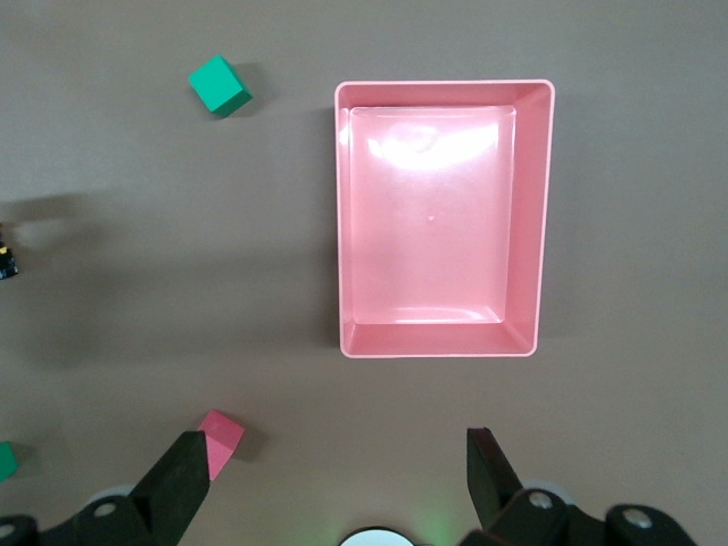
Along the viewing direction, how far away is the pink bin at (x=534, y=228)? Tell me briefly.
Answer:
Depth: 0.532 m.
Compute the depth of point (x=552, y=338) in camera coordinates. Tell me briefly.
Answer:
Depth: 0.636 m.
What distance is point (x=87, y=100) from the camera at? Tell me briefly.
Answer:
0.577 m from the camera.
Can you tell how far point (x=26, y=175) is from the camera? Tell me briefly.
Answer:
0.599 m or so.
